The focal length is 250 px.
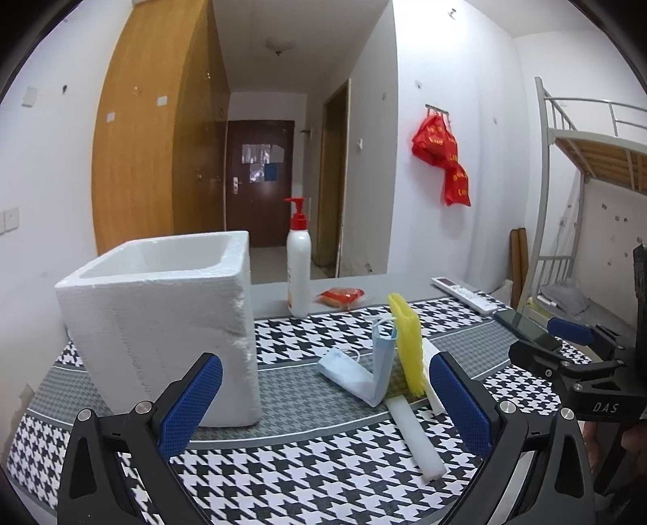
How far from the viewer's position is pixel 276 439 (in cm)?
20.1

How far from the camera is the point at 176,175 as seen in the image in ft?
3.76

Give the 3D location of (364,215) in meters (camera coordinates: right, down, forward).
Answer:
(0.287, -0.479, 1.773)

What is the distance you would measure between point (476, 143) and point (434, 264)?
100.1 cm

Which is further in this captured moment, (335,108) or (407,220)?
(335,108)

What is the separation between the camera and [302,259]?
390mm

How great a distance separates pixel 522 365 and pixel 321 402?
20.4cm

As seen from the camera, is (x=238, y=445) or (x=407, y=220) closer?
(x=238, y=445)

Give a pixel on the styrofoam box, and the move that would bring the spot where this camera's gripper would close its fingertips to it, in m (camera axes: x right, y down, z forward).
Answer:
[161, 315], offset (-0.116, -0.010, 0.017)

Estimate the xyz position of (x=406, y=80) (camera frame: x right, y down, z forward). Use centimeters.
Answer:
(50.1, -124.0, 110.5)

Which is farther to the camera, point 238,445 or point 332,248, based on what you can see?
point 332,248

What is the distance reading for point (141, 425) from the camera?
0.05 metres

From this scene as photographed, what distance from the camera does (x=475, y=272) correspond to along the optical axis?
1793 millimetres

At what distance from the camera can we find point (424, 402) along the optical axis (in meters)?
0.25

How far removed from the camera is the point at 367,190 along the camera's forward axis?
5.577ft

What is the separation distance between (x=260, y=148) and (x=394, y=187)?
279.1 cm

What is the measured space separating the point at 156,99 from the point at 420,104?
5.165 ft

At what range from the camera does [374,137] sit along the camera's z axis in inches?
59.27
